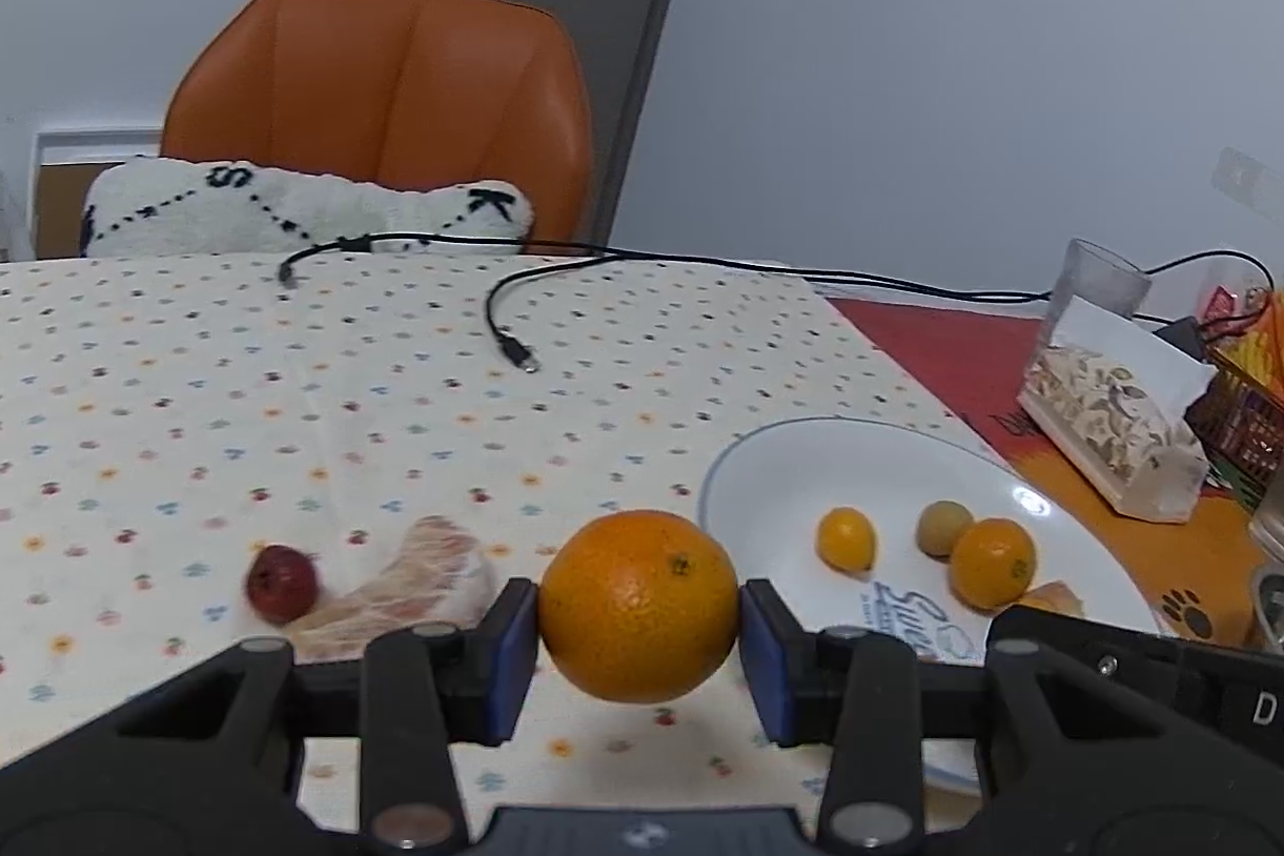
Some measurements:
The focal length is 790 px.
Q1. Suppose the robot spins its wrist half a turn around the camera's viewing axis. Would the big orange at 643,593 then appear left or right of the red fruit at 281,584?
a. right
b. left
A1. b. left

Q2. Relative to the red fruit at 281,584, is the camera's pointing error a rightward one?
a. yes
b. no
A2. a. yes

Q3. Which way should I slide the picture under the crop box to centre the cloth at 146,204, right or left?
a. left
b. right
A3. b. right

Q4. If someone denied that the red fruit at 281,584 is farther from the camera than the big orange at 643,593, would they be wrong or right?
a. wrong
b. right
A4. a. wrong

